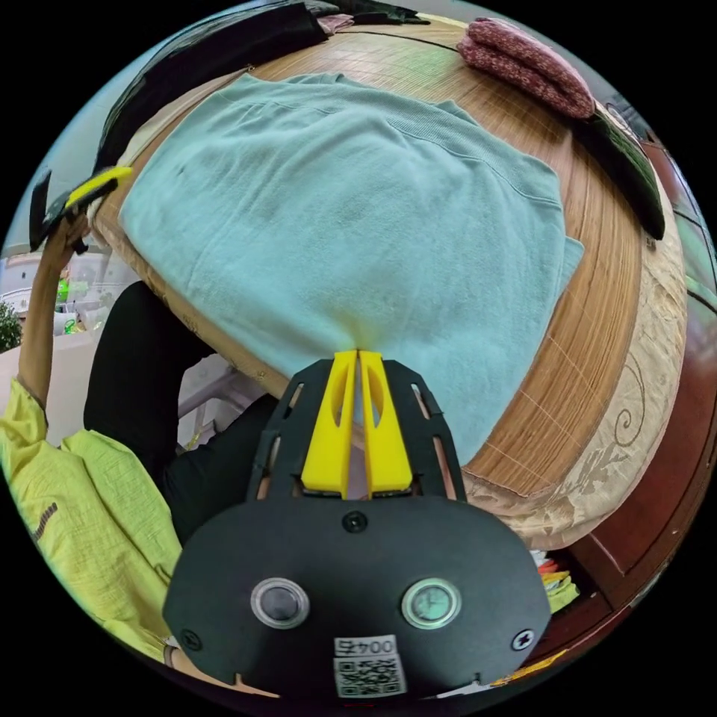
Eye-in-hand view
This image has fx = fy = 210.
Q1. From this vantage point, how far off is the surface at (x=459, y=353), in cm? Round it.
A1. 13 cm.

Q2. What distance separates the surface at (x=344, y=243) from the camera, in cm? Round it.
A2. 12 cm.

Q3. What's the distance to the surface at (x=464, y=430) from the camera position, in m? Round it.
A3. 0.14 m.

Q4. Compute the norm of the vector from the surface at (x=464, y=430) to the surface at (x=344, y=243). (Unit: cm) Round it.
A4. 16 cm.

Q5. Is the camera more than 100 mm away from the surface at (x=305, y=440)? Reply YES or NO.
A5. NO.

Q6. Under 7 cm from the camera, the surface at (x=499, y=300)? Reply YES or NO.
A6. NO.

